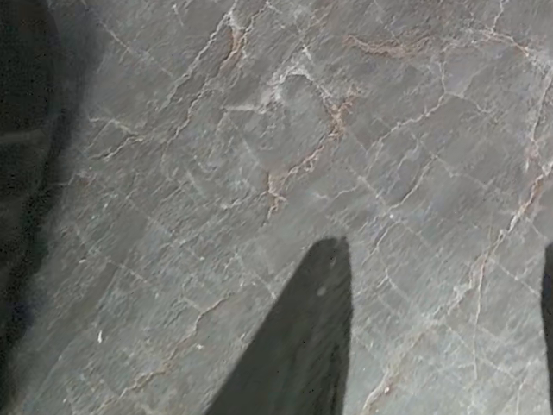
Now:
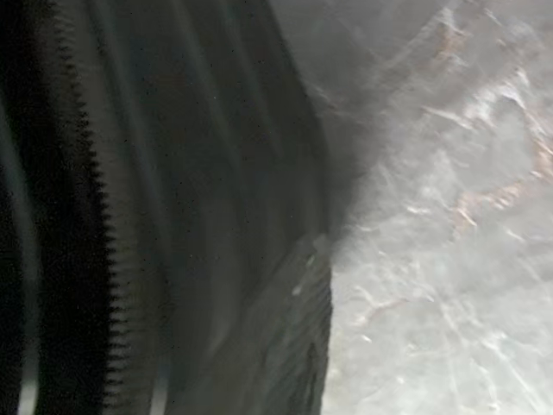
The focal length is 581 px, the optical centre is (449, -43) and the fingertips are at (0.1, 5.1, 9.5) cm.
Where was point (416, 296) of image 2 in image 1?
[241, 286]
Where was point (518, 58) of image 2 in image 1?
[301, 37]
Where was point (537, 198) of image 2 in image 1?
[337, 156]
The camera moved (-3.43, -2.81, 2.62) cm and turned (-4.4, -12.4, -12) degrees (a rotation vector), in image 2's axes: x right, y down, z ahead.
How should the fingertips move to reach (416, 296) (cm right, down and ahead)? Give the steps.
Match in image 1: (241, 286)
Lens distortion: small
Corrected for the turn = (241, 286) rotated by (4.4, 12.4, 12) degrees = (326, 180)
Disparity in y = 180 - 296 = -116 px
Pixels from centre = 180 - (-43) = 223 px
Depth = (focal length · move down - pixels from centre · move ahead) / disparity = (581 · (-2.81) - 223 · 2.62) / (-116) = (-1632.61 - 584.26) / (-116) = -2216.87 / (-116) = 19.1 cm
Right of the camera ≈ -1.1 cm
Down from the camera ≈ 10.4 cm
Offset = (right, down, depth) - fingertips = (-1.1, 10.4, 19.1) - (0.1, 5.1, 9.5) = (-1.2, 5.3, 9.6) cm
Would the fingertips close on that exact spot? no
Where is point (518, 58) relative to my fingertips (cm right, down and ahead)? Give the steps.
Match in image 1: (301, 37)
Lens distortion: small
Corrected for the turn = (301, 37) rotated by (4.4, 12.4, 12) degrees = (421, -28)
Disparity in x = 421 - 518 = -97 px
Pixels from centre = 421 - 449 = -28 px
Depth = (focal length · move right - pixels from centre · move ahead) / disparity = (581 · (-3.43) - (-28) · 2.62) / (-97) = (-1992.83 - (-73.36)) / (-97) = -1919.47 / (-97) = 19.8 cm
Right of the camera ≈ 2.4 cm
Down from the camera ≈ 3.2 cm
Offset = (right, down, depth) - fingertips = (2.4, 3.2, 19.8) - (0.1, 5.1, 9.5) = (2.3, -1.9, 10.3) cm
Would the fingertips close on that exact spot? no
